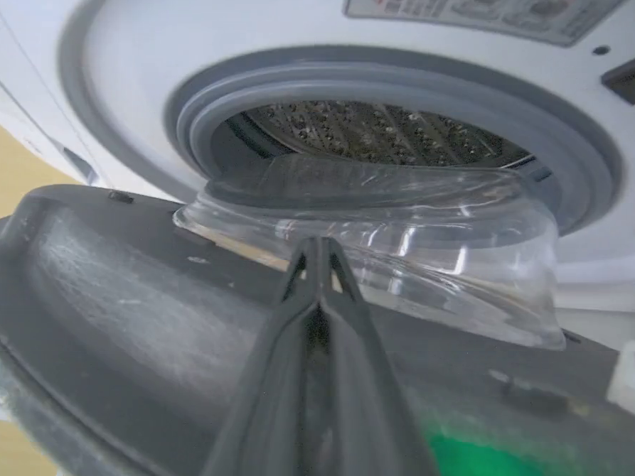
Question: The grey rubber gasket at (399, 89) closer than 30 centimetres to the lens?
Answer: Yes

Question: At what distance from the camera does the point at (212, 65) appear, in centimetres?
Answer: About 17.0 centimetres

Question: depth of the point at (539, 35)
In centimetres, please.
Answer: About 11.9 centimetres

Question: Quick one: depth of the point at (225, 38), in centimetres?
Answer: About 14.9 centimetres

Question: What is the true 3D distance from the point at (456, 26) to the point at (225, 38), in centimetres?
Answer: About 9.4 centimetres

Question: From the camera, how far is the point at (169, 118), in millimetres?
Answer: About 241 millimetres

